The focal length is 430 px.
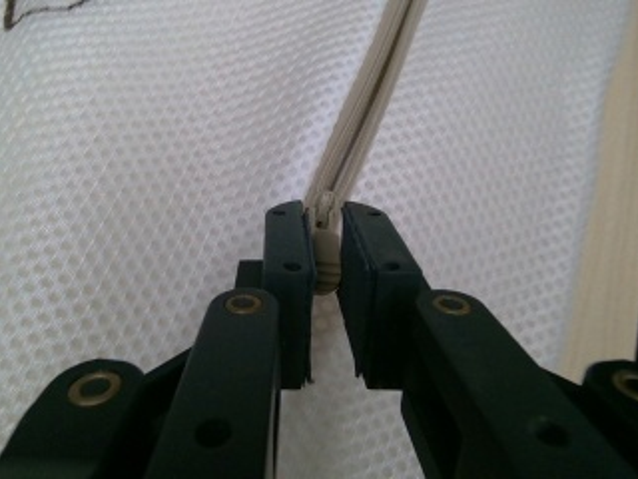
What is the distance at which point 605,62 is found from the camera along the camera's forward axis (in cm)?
16.8

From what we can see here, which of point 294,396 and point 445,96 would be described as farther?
point 445,96

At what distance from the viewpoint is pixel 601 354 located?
0.140 m

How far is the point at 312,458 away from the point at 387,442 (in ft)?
0.072

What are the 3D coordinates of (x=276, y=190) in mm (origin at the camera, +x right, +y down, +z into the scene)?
(-14, -15, 134)

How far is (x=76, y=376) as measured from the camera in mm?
59

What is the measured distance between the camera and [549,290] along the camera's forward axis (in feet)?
0.467

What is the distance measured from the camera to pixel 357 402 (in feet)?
0.409

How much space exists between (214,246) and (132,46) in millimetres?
72

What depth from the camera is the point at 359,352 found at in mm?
85

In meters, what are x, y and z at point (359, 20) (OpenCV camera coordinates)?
(0.014, -0.077, 0.154)

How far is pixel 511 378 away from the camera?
58 millimetres

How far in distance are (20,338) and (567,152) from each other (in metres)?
0.183

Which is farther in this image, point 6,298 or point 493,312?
point 493,312

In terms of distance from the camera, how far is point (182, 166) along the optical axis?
131 mm

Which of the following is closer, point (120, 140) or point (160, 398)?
point (160, 398)

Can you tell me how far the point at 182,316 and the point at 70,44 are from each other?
9.4cm
